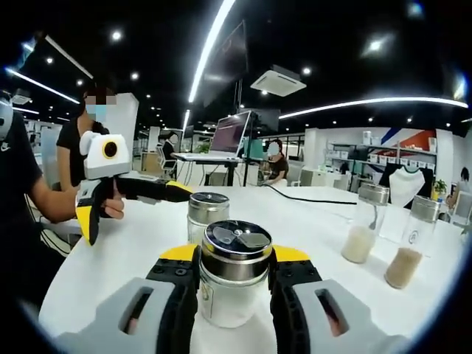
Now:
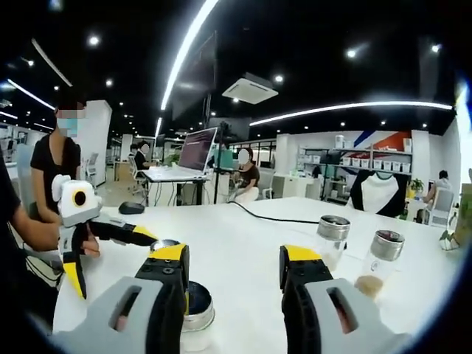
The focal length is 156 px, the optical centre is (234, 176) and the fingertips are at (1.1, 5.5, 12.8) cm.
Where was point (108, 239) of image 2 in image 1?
[136, 198]
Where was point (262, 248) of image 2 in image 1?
[296, 225]
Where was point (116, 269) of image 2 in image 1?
[140, 234]
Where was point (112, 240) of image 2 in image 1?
[140, 198]
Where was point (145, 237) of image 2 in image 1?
[181, 190]
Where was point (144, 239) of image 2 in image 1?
[178, 193]
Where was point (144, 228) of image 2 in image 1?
[178, 184]
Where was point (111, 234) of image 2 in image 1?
[140, 191]
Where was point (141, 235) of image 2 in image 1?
[175, 189]
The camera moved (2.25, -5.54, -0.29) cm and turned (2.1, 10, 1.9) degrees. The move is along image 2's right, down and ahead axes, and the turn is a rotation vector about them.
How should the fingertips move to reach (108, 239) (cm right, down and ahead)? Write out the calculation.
Match in image 1: (136, 198)
Lens distortion: too large to triangulate
Estimated depth ≈ 18.0 cm
Right of the camera ≈ -21.0 cm
Down from the camera ≈ 10.4 cm
From the fingertips = (right, down, depth) − fingertips = (-21.0, 10.4, 18.0) − (1.1, 5.5, 12.8) = (-22.1, 4.9, 5.2) cm
Would closing now pinch that exact spot? no
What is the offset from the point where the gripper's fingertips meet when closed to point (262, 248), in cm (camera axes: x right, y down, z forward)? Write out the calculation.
Match in image 1: (296, 225)
Lens distortion: too large to triangulate
Estimated depth ≈ 33.7 cm
Right of the camera ≈ 6.7 cm
Down from the camera ≈ 17.0 cm
From the fingertips = (right, down, depth) − fingertips = (6.7, 17.0, 33.7) − (1.1, 5.5, 12.8) = (5.6, 11.5, 20.9) cm
Would closing now pinch that exact spot? no
